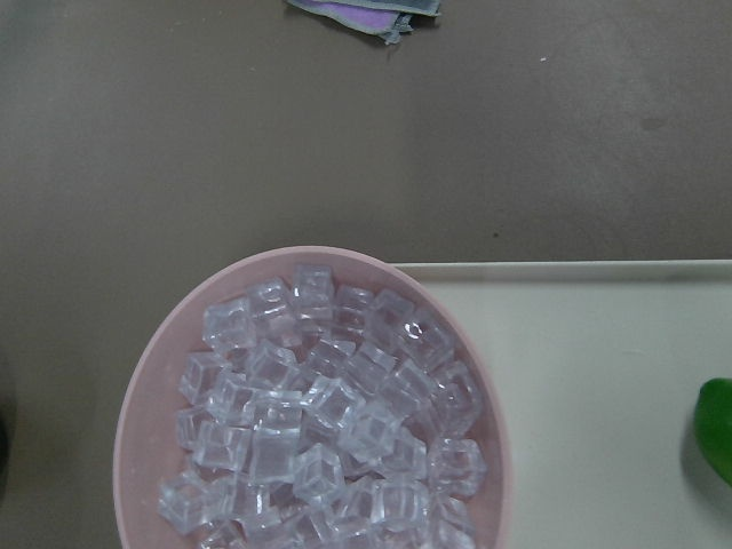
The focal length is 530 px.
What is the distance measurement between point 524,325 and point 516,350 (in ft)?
0.052

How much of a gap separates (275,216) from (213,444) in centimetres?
17.0

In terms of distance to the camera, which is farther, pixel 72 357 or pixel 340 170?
pixel 72 357

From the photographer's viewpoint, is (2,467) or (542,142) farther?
(2,467)

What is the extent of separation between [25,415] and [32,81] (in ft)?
1.060

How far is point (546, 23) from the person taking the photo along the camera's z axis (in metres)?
0.356

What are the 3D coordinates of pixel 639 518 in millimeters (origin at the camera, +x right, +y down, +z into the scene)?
(143, 129, 277)

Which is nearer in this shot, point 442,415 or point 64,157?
point 442,415

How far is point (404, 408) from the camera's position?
272 mm

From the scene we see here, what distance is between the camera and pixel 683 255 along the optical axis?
29.8cm

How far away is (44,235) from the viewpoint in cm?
47.0

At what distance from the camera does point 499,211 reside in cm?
33.9

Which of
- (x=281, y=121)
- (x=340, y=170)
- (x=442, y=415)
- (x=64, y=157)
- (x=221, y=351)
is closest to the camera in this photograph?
(x=442, y=415)

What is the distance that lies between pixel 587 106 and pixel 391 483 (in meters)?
0.256

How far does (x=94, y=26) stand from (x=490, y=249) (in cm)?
44.2

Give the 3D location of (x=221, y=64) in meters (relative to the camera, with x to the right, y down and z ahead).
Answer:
(-0.123, -0.175, 0.444)

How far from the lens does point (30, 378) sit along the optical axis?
0.440m

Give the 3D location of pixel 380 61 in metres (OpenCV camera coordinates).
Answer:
(0.010, -0.157, 0.393)

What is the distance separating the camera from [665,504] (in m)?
0.274

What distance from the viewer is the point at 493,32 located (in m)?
0.367

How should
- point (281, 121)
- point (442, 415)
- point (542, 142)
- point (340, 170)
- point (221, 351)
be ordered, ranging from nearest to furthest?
1. point (442, 415)
2. point (221, 351)
3. point (542, 142)
4. point (340, 170)
5. point (281, 121)

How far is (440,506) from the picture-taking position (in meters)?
0.265

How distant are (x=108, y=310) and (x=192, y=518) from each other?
0.212 m
